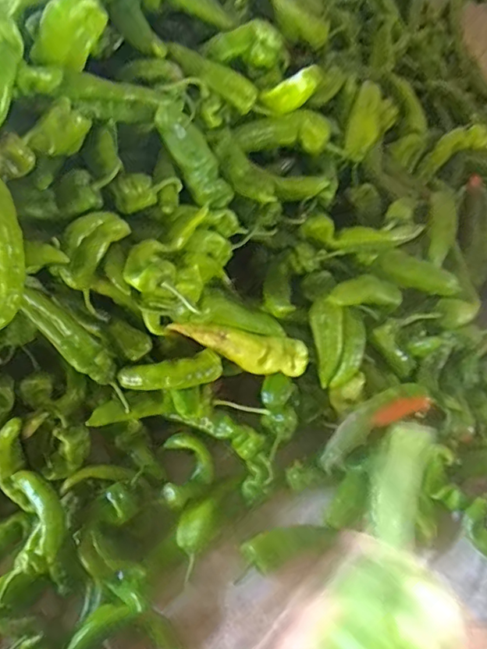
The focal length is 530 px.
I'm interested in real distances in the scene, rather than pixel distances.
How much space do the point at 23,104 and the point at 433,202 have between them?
1.983 feet

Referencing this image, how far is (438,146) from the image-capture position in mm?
951

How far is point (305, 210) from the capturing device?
2.575 feet

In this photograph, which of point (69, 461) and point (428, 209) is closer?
point (69, 461)

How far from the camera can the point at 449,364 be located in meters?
0.84

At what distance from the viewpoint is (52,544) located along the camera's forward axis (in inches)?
24.57

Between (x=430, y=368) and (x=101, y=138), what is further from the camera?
(x=430, y=368)

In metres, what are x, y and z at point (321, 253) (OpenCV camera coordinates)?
(0.112, -0.103, 0.774)

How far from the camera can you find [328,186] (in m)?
0.78

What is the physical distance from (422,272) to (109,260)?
0.44 m

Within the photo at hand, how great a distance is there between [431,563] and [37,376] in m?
0.59

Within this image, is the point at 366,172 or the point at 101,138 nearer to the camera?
the point at 101,138

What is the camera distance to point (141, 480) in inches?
28.45

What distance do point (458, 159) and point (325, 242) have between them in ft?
1.52

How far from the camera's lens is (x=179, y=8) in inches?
31.31

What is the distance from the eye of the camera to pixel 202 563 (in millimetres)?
703

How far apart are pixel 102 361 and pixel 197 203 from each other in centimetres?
24.2

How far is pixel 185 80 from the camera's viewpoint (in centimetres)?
69.5

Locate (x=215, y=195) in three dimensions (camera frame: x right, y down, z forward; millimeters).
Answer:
(-37, -172, 717)

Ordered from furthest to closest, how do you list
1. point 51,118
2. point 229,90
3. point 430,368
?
1. point 430,368
2. point 229,90
3. point 51,118

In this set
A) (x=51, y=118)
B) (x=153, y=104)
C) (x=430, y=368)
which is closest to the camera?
(x=51, y=118)

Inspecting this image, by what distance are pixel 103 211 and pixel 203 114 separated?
0.628 ft

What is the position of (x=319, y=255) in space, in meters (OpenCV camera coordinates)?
(0.110, -0.099, 0.770)
